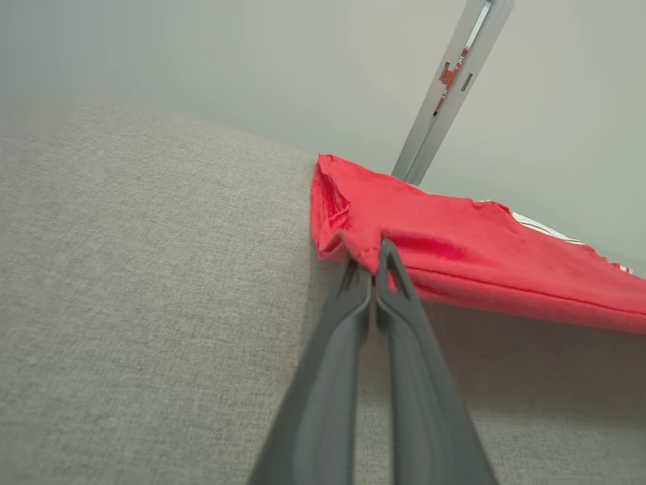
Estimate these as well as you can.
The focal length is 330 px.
Input: Can you see whether point (x=61, y=346) or point (x=472, y=180) is farther from the camera?
Output: point (x=472, y=180)
Input: what is distance of point (x=268, y=335) to the camera
Measure in meters.
Output: 0.193
Input: If I'm looking through this camera, how far away is point (x=307, y=89) in meters?
Output: 0.640
